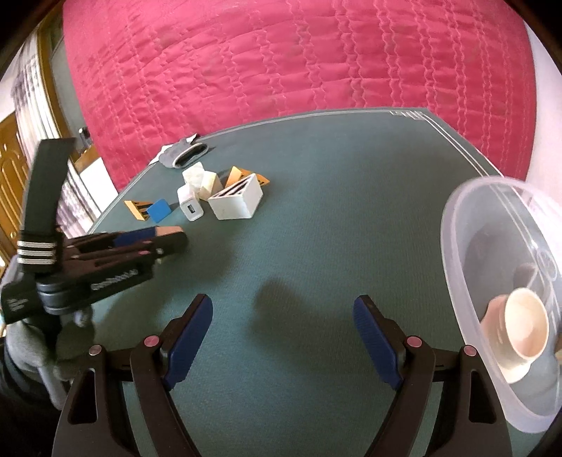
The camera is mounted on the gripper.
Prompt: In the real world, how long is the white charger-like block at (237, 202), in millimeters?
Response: 57 millimeters

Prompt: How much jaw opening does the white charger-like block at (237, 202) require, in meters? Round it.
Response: 0.04 meters

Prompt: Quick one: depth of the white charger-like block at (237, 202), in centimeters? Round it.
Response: 21 centimeters

